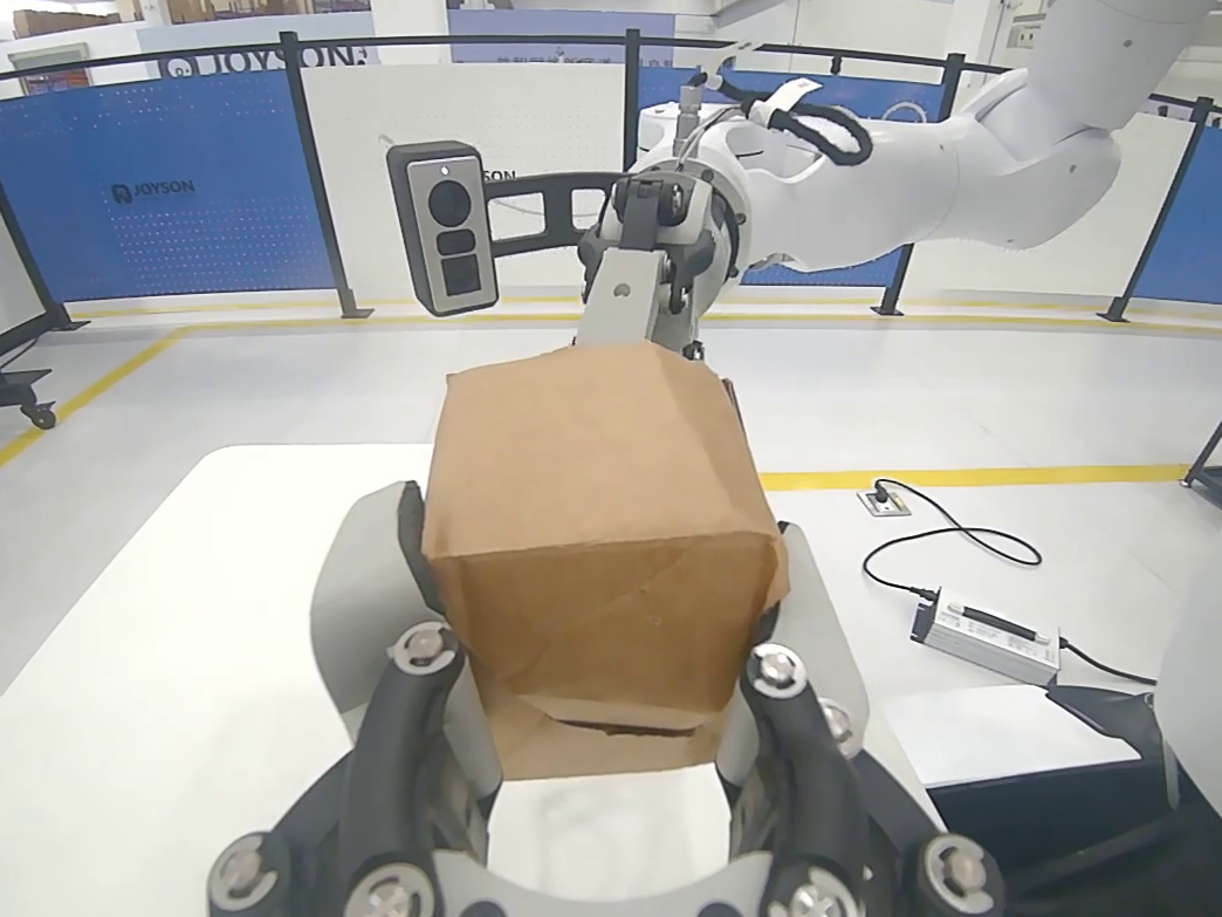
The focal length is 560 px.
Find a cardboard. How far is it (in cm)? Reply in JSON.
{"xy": [603, 545], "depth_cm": 9.9}
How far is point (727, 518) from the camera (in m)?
0.102
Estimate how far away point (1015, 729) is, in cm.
64.8
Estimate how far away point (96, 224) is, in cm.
246.6
